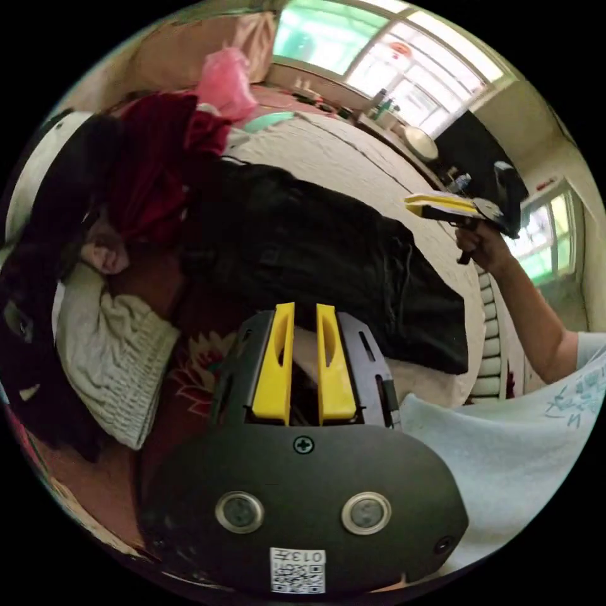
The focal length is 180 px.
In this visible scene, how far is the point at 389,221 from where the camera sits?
397 millimetres

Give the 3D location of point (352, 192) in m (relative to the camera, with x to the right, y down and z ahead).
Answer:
(0.140, -0.341, 0.446)

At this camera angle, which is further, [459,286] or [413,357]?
[459,286]

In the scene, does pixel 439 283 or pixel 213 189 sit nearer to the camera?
pixel 213 189

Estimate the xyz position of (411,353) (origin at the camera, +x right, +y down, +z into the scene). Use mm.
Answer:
(248, 104, 364)

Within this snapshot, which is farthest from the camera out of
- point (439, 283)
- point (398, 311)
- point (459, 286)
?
point (459, 286)

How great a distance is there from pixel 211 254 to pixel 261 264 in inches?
3.36

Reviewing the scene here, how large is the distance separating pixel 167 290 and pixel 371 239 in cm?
43.2

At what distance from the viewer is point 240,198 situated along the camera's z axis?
0.25 metres

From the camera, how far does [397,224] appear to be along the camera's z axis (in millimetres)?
406

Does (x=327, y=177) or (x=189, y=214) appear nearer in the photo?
(x=189, y=214)

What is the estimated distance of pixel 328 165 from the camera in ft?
1.46

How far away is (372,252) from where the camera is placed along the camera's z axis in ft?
1.17

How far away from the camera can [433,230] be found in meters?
0.66

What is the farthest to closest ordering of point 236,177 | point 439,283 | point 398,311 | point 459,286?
point 459,286
point 439,283
point 398,311
point 236,177

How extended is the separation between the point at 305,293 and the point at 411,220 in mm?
603

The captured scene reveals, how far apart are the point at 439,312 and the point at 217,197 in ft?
1.98

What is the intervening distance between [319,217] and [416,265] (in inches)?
12.24

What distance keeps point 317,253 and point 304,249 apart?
24 millimetres

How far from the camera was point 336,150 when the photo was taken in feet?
1.64

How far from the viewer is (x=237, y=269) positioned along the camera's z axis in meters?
0.26

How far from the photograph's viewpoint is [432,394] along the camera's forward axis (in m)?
0.39

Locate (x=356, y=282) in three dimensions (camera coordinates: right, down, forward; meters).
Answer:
(0.098, -0.049, 0.323)
